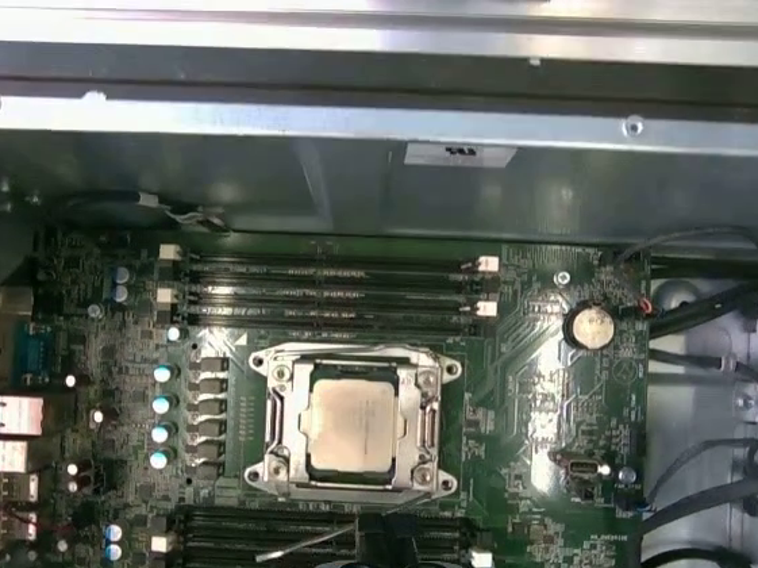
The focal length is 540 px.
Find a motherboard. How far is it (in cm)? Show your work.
Pixel: (265, 388)
Opposite edges: (4, 438), (643, 445)
Apparent span = √((643 - 4)² + (445 - 438)²) = 639 px
Actual span ≈ 29.9 cm
Depth = focal length × actual span / apparent span = 540 × 29.9 / 639 = 25.3 cm
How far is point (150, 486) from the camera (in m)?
0.266
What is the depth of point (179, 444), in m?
0.266
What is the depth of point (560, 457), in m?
0.263
